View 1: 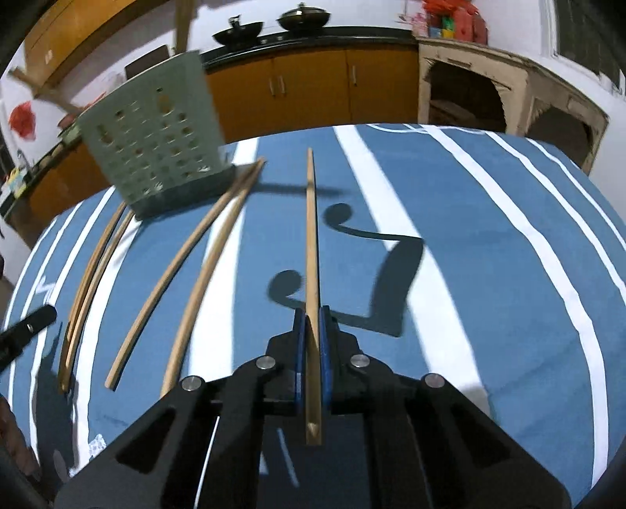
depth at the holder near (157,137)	16 cm.
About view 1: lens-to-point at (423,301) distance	13 cm.
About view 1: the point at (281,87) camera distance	106 cm.
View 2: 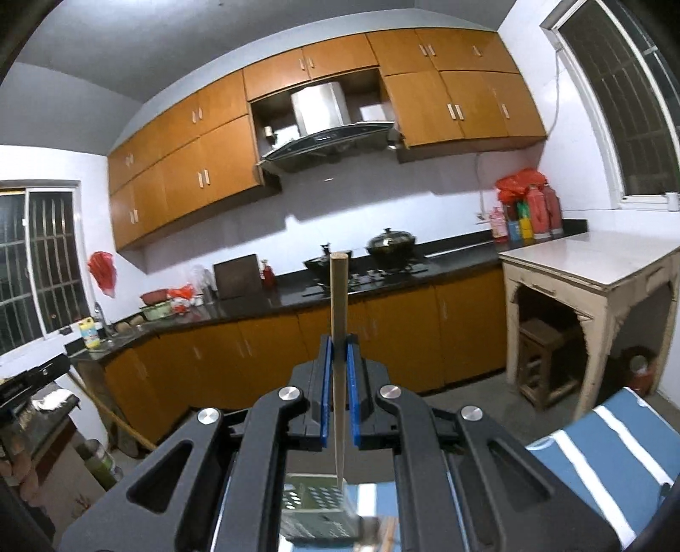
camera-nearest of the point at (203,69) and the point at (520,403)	The point at (520,403).
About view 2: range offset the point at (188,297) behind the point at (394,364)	61 cm.
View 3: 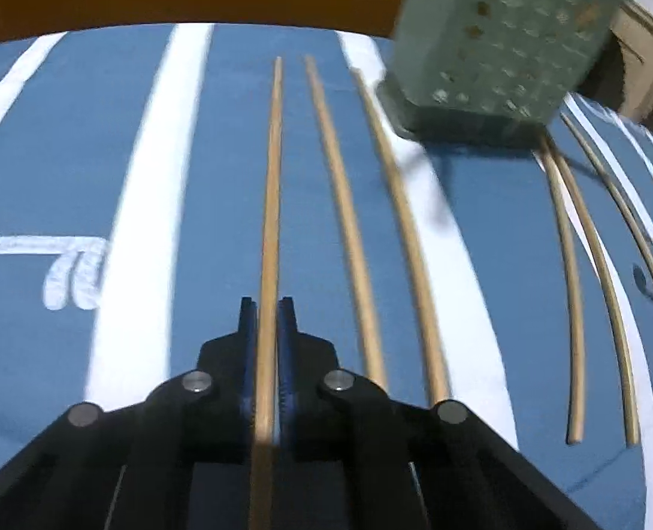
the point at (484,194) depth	20 cm.
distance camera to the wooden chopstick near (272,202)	16 cm.
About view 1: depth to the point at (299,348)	9 cm.
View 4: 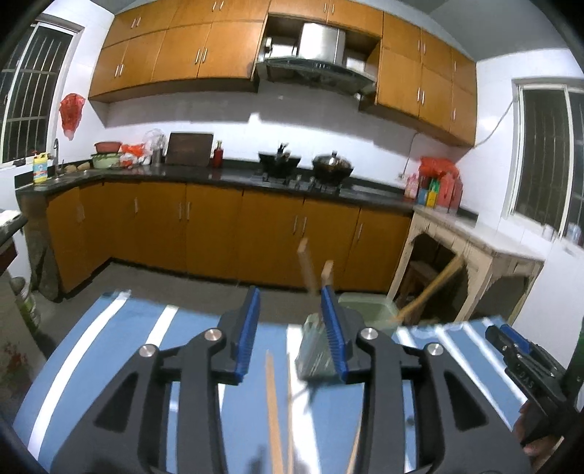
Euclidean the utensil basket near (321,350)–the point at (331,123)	189 cm.
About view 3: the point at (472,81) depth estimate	18 cm.
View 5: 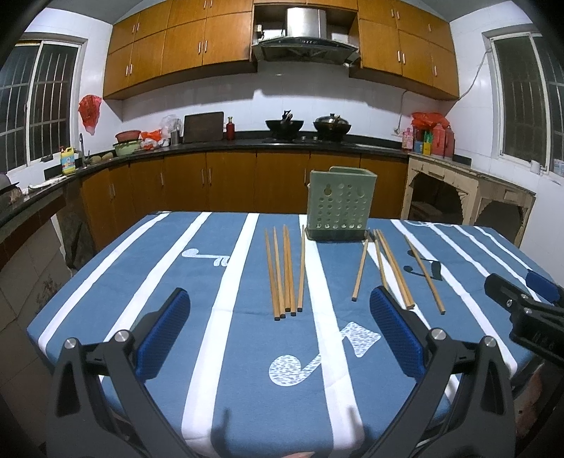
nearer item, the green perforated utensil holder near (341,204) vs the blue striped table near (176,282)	The blue striped table.
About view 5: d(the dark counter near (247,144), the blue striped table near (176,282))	137 cm.
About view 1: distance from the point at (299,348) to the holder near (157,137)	21 cm.
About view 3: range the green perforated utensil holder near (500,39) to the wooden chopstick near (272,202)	15 cm.
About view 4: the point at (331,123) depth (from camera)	176 cm.
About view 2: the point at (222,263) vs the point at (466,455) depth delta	197 cm.
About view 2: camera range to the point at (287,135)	182 cm.
